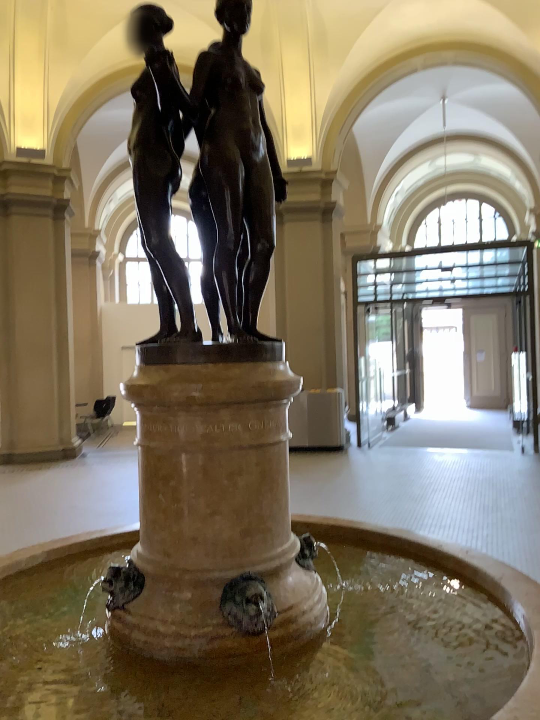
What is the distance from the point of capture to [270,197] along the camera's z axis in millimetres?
1709

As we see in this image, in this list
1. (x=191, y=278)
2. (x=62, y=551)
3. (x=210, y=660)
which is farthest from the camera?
(x=62, y=551)

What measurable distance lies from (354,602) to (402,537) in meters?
0.50

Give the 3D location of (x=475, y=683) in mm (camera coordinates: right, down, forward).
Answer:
(498, 795, 1467)

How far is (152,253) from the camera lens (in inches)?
66.8

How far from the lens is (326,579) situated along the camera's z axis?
1827 millimetres

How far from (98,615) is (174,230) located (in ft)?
4.38

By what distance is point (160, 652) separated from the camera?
1.51 metres

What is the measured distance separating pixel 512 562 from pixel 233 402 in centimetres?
112

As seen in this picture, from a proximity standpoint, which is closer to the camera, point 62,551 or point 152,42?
point 152,42

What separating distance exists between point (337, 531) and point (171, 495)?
3.24ft

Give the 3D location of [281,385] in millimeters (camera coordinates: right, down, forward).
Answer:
(28, 76, 1660)

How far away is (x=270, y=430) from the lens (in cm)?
167

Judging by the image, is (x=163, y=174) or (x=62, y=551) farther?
(x=62, y=551)

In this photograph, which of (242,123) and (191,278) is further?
(191,278)

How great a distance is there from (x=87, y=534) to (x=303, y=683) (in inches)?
51.8

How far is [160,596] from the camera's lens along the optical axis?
158 centimetres

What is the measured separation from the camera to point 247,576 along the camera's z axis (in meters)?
1.58

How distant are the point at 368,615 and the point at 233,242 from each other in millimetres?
1172

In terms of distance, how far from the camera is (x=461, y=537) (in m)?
2.39

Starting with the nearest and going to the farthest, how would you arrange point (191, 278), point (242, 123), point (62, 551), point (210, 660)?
point (210, 660) < point (242, 123) < point (191, 278) < point (62, 551)

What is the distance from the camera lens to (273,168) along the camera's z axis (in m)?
1.77

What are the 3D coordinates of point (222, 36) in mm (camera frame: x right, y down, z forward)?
(-134, -880, 1646)
